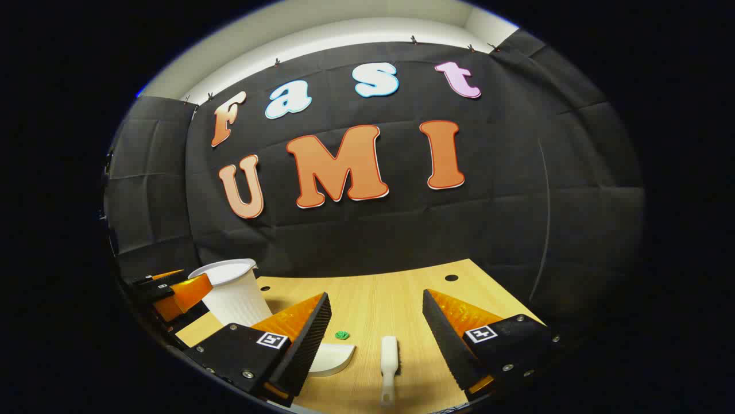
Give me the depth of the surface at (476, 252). Roughly 72.7 centimetres
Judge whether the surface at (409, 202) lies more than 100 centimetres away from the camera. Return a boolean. False
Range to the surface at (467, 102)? Roughly 59.4 centimetres
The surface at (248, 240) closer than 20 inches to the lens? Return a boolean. False
